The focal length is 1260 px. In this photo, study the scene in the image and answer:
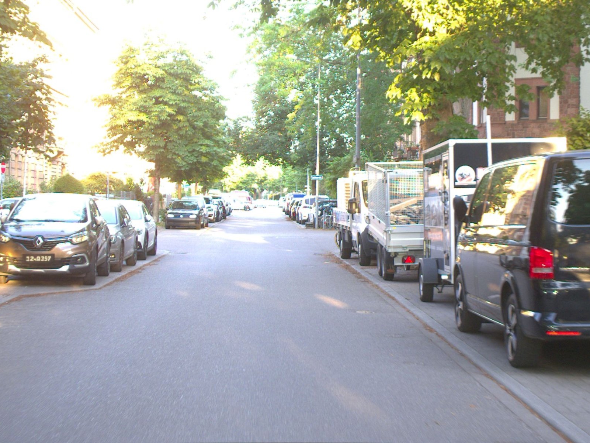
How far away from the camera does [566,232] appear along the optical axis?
1072cm

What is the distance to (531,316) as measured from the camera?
11.0 metres

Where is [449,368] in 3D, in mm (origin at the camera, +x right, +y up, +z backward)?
(1425, -1349, -11699)

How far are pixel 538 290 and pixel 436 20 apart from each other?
15.8m

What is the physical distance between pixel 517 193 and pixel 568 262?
4.94 feet

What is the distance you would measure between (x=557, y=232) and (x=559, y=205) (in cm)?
23

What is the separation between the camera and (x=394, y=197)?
74.6ft

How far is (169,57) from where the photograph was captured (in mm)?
63509

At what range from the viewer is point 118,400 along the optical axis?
9664 mm

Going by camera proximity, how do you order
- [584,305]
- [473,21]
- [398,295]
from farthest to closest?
[473,21] → [398,295] → [584,305]

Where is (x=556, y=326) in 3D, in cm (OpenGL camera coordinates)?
(221, -88, -1071)

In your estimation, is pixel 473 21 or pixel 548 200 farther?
pixel 473 21

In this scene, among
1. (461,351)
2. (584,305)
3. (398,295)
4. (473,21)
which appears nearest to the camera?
(584,305)

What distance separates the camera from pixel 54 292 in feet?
65.7

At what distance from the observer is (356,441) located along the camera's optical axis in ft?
26.6

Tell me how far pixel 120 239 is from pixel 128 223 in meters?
1.06

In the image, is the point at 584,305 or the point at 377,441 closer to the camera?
the point at 377,441

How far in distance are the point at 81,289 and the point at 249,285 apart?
2843mm

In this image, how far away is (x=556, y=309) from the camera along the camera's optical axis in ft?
35.1

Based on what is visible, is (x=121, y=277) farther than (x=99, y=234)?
Yes

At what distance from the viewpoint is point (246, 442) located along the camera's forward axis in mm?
7962

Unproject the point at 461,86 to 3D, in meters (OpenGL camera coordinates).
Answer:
(3.45, 2.77, -26.21)

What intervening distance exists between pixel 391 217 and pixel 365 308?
5.71 meters
